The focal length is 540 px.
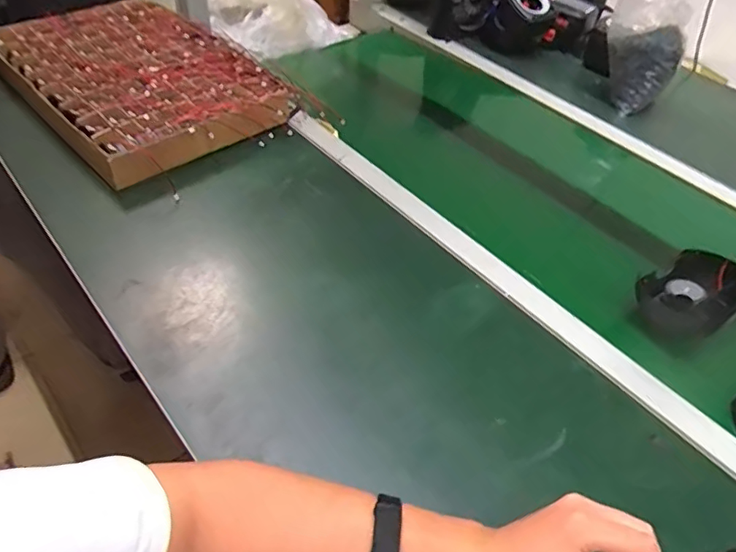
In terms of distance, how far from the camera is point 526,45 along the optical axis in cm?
113.4

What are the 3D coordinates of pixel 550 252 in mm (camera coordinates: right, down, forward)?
(511, -66, 1494)

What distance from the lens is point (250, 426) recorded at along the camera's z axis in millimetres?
528

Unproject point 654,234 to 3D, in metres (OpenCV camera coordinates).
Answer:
(0.703, -0.101, 1.303)

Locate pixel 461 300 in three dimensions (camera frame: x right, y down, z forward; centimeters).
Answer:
(11.4, 3.0, 65.2)

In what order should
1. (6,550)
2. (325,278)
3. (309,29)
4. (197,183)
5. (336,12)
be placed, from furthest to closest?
(336,12), (309,29), (197,183), (325,278), (6,550)

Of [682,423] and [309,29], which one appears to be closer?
[682,423]

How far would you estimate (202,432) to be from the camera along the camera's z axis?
0.519m

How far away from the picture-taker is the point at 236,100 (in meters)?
0.838

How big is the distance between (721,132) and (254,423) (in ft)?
3.273

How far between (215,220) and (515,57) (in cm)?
81.1

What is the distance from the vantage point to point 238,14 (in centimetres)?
116.1

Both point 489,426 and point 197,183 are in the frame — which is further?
point 197,183

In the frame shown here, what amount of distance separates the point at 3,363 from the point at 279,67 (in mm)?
1127

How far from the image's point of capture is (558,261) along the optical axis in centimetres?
149.2

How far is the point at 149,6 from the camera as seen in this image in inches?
46.42

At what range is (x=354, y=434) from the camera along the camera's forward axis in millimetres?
528

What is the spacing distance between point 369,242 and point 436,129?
734 millimetres

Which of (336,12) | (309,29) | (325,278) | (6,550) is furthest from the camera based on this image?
(336,12)

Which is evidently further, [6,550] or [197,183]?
[197,183]

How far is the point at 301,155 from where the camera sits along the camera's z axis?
2.748 ft

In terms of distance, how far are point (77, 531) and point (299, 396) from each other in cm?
26.1

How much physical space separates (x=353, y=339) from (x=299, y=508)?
23.3 centimetres
